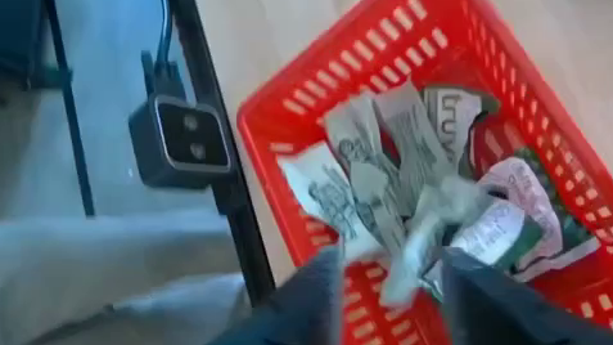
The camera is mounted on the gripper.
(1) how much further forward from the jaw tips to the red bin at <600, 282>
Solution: 0.045 m
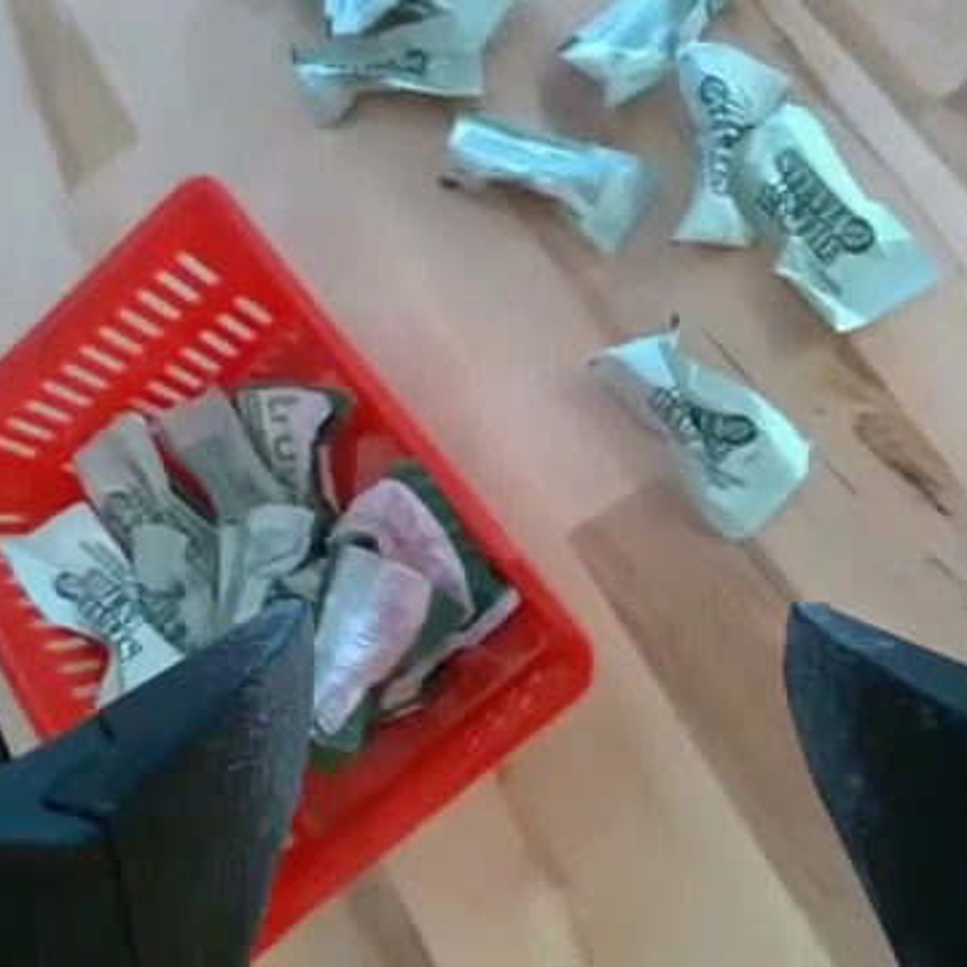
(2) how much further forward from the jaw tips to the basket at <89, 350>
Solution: 0.129 m
